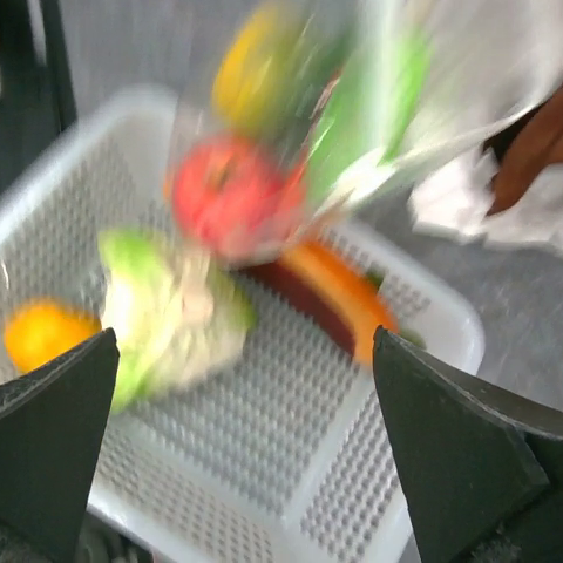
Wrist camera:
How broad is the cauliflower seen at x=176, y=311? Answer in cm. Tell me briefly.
Around 11.6 centimeters across.

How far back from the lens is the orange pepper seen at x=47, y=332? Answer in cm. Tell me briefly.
Depth: 32.9 centimeters.

